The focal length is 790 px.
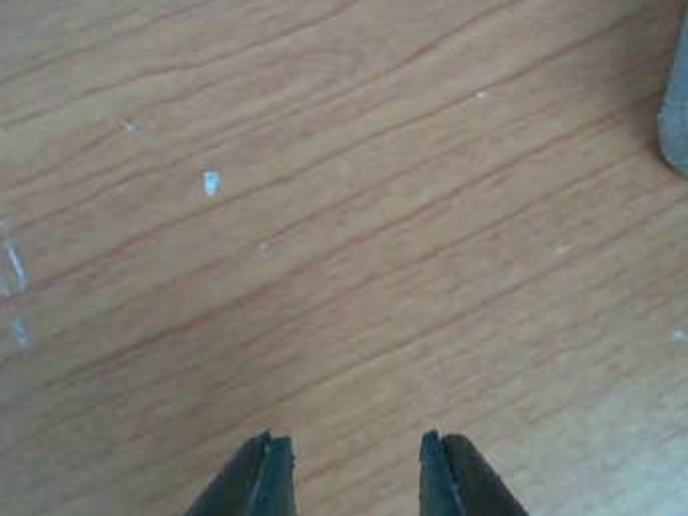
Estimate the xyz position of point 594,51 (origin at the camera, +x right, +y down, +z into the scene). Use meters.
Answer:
(0.047, -0.038, 0.143)

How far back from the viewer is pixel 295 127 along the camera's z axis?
0.454 feet

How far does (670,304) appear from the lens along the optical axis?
13.8 cm

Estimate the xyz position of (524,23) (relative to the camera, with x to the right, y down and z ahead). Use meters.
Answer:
(0.034, -0.044, 0.143)

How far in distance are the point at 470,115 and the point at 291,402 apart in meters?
0.059

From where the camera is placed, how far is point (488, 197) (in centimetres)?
13.8

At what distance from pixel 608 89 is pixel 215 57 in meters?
0.072

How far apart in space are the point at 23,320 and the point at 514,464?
0.281ft

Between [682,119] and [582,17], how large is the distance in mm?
29

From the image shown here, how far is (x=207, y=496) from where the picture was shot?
7.8 cm

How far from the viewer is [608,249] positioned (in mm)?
138

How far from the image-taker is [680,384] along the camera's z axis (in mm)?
136

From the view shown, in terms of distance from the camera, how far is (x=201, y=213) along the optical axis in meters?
0.136

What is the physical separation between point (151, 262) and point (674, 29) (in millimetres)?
105

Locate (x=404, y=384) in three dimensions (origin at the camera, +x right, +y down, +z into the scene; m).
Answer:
(0.010, 0.021, 0.134)

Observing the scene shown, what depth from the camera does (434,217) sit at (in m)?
0.138

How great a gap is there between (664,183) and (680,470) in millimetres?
49

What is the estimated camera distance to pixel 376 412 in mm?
133
